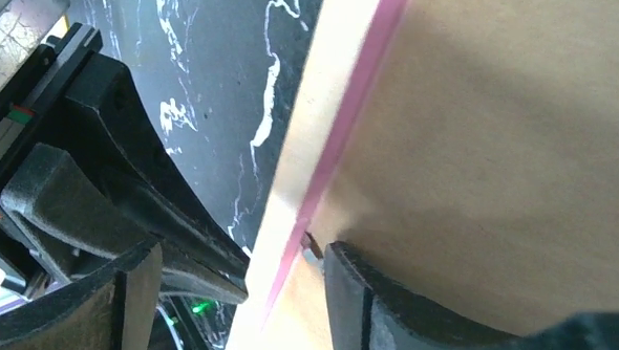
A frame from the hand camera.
Input: Work out how much farther pixel (87, 104) lies from the camera than pixel (500, 144) does. (Unit: inches) Digits only.
Output: 1.5
Input: Calculate the distance from pixel (81, 51) to pixel (175, 196). (Unit: inches) Digits only.
Output: 2.5
Input: Compared with pixel (175, 196), is pixel (215, 171) farther from the camera? Return a boolean.
Output: True
Input: Please compute the straight-line distance between pixel (87, 104) and pixel (614, 200). (Unit: inches) Digits only.
Output: 5.4
Input: Depth estimate for pixel (228, 116), please. (Unit: inches) Digits only.
Output: 8.3
